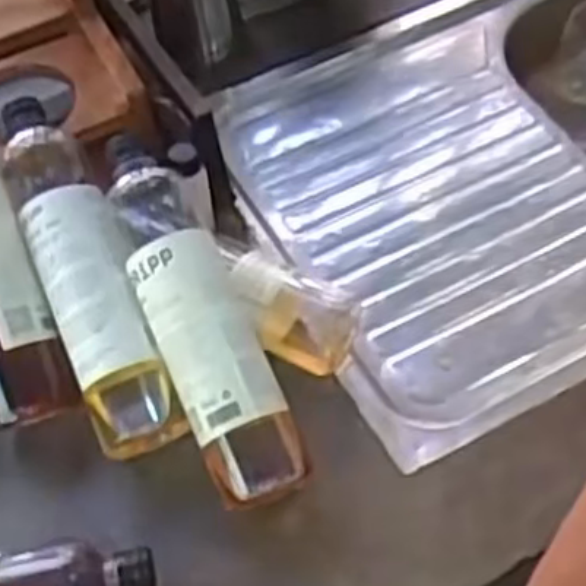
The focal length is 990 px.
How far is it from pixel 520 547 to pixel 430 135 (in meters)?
0.424

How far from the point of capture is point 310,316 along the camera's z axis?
0.750 metres

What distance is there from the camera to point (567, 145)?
2.917 feet

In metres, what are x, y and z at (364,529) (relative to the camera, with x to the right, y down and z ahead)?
(0.050, 0.164, 0.679)

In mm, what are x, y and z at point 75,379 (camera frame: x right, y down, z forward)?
(-153, 62, 711)

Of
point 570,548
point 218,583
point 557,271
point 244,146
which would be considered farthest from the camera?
point 244,146

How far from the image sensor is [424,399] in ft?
2.455

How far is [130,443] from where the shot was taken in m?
0.686

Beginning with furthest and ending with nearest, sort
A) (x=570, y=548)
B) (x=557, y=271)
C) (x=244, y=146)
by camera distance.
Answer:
(x=244, y=146), (x=557, y=271), (x=570, y=548)

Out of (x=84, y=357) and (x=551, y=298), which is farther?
(x=551, y=298)

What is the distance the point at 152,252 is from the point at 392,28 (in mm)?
431

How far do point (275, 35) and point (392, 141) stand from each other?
165 mm

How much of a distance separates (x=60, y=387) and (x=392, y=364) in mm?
250

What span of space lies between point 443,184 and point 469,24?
0.206 meters

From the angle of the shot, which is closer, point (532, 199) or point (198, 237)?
point (198, 237)

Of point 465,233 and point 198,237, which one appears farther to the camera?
point 465,233

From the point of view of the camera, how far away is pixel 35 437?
0.711m

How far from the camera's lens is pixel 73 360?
2.290 feet

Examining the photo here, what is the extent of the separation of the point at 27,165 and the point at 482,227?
14.91 inches

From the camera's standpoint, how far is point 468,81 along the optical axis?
0.955 meters

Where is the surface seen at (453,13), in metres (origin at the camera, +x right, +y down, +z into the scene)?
(0.162, -0.279, 0.997)

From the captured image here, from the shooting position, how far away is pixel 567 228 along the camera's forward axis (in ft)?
2.769

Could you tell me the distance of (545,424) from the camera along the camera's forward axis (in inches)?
28.12
